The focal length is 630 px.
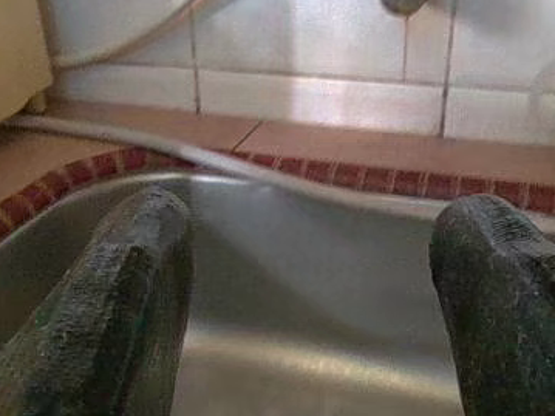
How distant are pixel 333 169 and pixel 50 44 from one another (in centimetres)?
27.1

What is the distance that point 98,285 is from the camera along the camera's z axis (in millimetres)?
69

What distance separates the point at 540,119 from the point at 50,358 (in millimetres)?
407

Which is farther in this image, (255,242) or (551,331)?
(255,242)

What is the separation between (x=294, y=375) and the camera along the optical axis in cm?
43.8

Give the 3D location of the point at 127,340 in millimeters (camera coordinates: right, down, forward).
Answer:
(-15, 13, 63)

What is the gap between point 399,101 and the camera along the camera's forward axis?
17.43 inches

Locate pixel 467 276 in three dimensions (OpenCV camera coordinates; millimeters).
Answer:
(26, 9, 88)

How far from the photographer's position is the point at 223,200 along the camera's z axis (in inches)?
16.43

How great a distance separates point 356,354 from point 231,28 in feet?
0.823

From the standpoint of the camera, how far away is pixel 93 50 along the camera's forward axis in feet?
1.623

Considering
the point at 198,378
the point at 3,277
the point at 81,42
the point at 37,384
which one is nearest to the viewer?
the point at 37,384

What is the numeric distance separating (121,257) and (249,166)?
334 millimetres

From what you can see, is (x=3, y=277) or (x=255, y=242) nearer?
(x=3, y=277)

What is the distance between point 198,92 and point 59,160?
12.4 centimetres

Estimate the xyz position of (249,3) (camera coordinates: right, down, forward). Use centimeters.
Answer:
(-2.0, -14.7, 44.5)

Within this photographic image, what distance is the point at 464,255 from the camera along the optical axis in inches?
3.55

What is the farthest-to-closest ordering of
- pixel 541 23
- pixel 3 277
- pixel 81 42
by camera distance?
pixel 81 42
pixel 541 23
pixel 3 277

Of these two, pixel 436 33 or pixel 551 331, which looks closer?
pixel 551 331

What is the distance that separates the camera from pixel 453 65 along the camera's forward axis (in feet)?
1.380

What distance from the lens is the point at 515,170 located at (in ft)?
1.286

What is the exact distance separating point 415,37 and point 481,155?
90mm

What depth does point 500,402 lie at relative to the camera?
7.6 cm
